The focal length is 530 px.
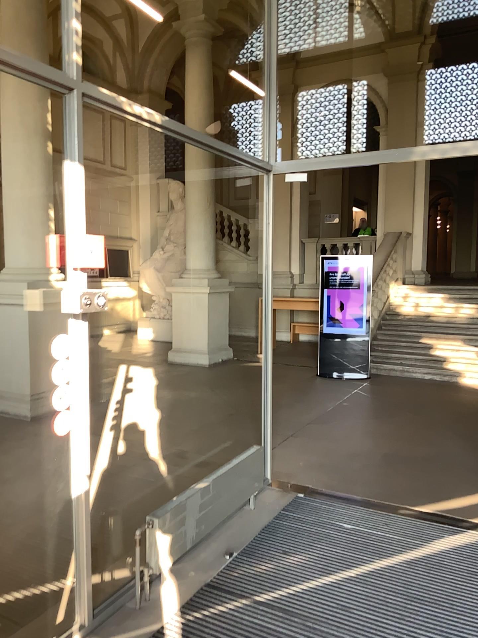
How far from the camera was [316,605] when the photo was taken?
2502 mm

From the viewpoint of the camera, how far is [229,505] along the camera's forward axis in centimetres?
321

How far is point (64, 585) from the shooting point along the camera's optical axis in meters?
2.45

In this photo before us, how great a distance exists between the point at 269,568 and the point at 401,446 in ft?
7.72

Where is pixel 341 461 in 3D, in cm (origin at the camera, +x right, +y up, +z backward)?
(86, -124, -440)

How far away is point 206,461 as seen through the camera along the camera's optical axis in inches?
174

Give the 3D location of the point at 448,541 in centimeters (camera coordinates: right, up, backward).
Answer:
(123, -134, -310)

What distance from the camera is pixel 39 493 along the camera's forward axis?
3.69m

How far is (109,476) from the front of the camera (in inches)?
154

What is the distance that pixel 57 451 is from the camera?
4.50m

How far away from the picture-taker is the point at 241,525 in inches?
127

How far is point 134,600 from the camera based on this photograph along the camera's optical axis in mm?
2520

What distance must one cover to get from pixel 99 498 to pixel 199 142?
241 cm

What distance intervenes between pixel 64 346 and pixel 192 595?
1398 millimetres

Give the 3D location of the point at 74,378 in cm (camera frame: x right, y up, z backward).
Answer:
(-67, -27, -216)

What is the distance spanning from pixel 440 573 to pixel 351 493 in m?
1.02
